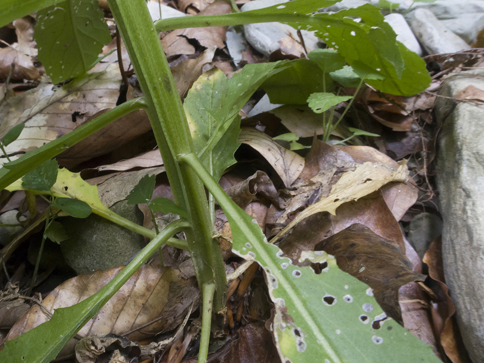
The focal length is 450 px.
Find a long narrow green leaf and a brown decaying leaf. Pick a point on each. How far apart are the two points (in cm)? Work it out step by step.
Long narrow green leaf: at (340, 36), depth ≈ 22.6 cm
Brown decaying leaf: at (126, 305), depth ≈ 21.6 cm
Difference in the image plane ≈ 16.9 cm
Depth difference = 22.6 − 21.6 = 1.0 cm
Distance = √(difference in the image plane² + depth difference²) = √(16.9² + 1.0²) = 16.9 cm
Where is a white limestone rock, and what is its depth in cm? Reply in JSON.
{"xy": [434, 33], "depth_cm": 34.4}
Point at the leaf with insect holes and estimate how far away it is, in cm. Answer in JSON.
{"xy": [334, 325], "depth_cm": 15.4}
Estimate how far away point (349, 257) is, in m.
0.200
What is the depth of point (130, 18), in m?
0.169
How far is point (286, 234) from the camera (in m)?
0.223
